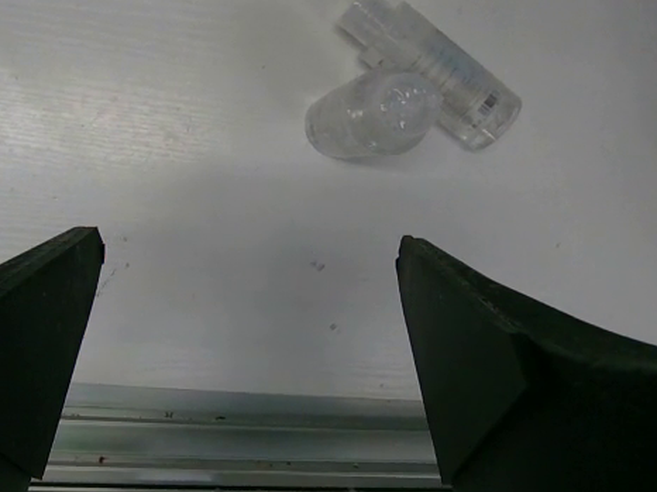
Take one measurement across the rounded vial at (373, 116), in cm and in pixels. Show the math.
Real span ≈ 4.1 cm
Opposite edges: (354, 78), (393, 155)
Span in pixels = √((393 − 354)² + (155 − 78)²) = 86 px
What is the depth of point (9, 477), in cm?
9.8
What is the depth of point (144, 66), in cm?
32.5
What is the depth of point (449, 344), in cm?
11.1
